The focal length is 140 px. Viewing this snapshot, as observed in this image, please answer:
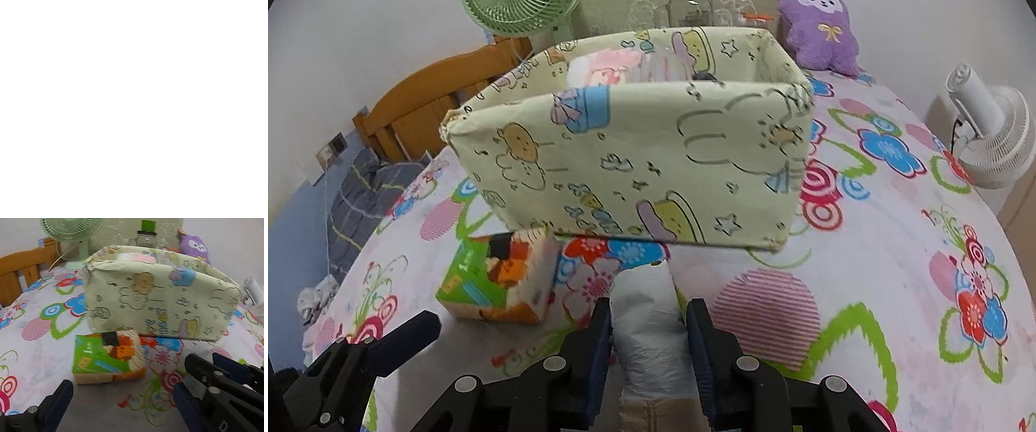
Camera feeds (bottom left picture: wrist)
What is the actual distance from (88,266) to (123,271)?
3.3 centimetres

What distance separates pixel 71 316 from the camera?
212 mm

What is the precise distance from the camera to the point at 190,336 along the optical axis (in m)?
0.179

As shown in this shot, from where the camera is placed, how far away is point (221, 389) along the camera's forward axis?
6.5cm

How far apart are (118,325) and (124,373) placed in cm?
6.6

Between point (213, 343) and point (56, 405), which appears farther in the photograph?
point (213, 343)

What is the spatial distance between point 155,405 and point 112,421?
0.043 m

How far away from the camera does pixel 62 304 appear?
0.240 metres

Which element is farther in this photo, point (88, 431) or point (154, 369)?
point (154, 369)

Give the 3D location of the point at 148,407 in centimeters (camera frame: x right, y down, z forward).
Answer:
(1.7, 7.7, 11.1)

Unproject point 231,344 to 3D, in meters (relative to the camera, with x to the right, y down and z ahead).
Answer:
(0.174, 0.026, 0.192)

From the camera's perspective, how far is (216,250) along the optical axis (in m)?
0.555

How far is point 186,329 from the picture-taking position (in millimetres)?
172

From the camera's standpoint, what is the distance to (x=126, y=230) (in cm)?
51.3

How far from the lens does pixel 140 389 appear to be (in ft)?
0.412

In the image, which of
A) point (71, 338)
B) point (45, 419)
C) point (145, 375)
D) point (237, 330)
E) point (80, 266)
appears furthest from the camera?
point (80, 266)

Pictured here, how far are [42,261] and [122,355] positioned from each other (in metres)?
0.664

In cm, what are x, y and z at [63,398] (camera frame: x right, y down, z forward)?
(-5.0, 5.2, 7.9)

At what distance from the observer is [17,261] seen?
1.551 ft

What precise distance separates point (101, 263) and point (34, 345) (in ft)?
0.471

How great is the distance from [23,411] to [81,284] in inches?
11.92

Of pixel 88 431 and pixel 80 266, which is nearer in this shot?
pixel 88 431

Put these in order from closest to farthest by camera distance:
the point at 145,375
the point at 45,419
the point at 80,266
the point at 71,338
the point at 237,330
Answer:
the point at 45,419 < the point at 145,375 < the point at 71,338 < the point at 237,330 < the point at 80,266
